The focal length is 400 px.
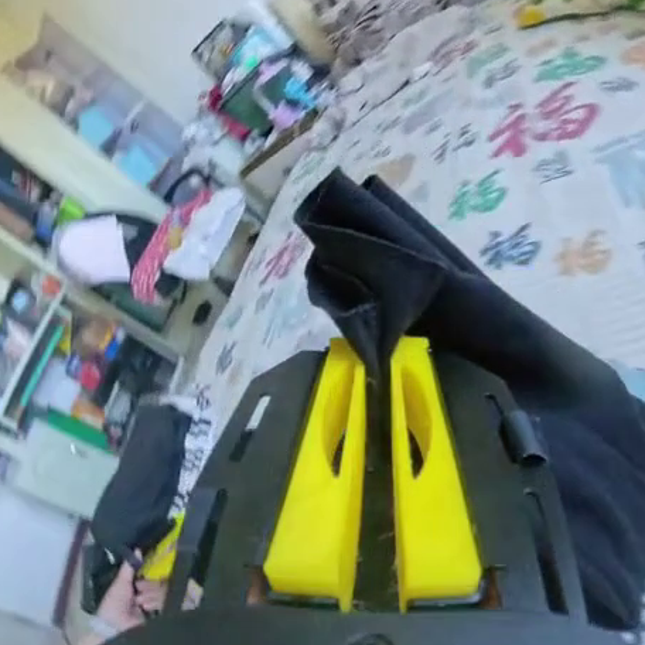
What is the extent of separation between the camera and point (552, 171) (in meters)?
0.53

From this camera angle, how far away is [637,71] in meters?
0.51

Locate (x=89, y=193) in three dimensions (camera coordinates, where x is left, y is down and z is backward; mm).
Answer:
(1586, -874, -2419)

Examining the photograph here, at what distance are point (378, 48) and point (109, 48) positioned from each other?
200.9 centimetres

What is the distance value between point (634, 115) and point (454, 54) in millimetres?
921

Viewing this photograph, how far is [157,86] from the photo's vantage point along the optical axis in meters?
2.49

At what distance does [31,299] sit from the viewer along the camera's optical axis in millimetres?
2287

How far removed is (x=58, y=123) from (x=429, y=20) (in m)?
2.48

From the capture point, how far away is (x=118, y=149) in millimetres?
2838

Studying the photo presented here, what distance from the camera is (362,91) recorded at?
145.6 cm

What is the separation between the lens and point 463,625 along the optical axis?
0.04 metres

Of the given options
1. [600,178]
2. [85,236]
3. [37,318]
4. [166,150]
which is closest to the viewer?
[600,178]

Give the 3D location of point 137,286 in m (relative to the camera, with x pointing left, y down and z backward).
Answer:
(0.837, -0.168, -1.723)

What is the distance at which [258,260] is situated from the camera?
1.23 meters

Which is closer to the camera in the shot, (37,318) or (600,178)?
(600,178)

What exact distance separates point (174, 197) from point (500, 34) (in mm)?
1707

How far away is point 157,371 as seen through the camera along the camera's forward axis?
8.528 ft

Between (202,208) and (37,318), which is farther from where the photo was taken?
(37,318)

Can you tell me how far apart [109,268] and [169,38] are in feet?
5.24

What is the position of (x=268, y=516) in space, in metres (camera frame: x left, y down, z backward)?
(0.011, 0.036, -0.069)

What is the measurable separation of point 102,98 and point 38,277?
149.2 centimetres

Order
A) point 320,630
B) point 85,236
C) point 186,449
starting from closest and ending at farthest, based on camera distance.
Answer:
1. point 320,630
2. point 186,449
3. point 85,236
